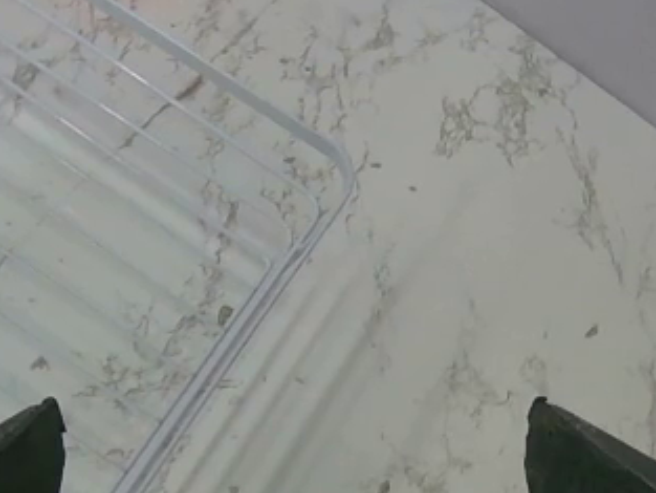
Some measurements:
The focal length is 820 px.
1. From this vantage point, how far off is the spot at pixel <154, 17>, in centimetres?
The spot at pixel <154, 17> sits about 53.3 cm away.
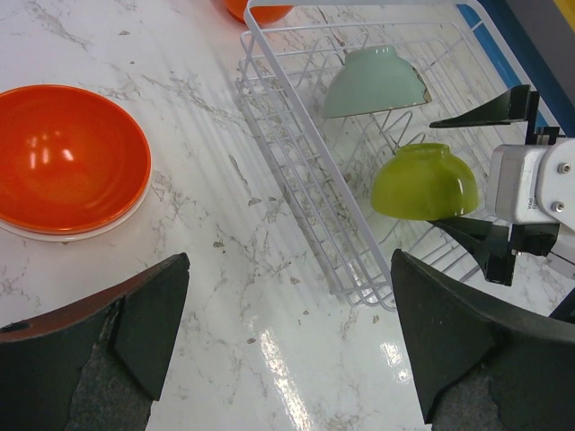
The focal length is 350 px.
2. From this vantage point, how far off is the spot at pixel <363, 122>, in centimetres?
The spot at pixel <363, 122> sits about 48.6 cm away.
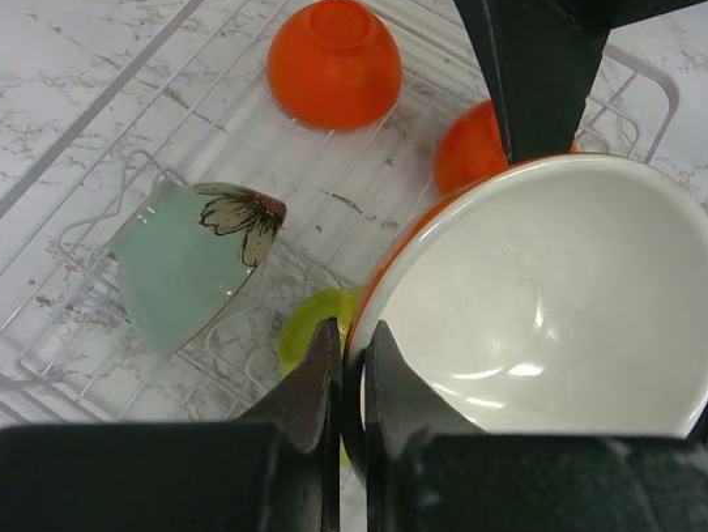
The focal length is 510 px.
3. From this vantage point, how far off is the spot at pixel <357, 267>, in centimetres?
The spot at pixel <357, 267> sits about 40.3 cm away.
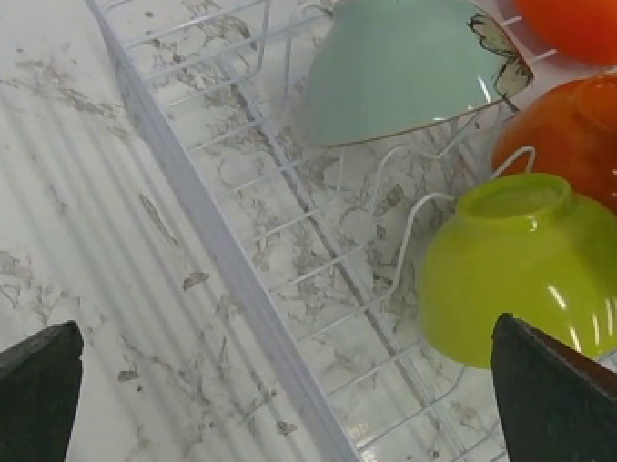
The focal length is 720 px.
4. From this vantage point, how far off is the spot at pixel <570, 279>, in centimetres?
The spot at pixel <570, 279> sits about 30.8 cm away.
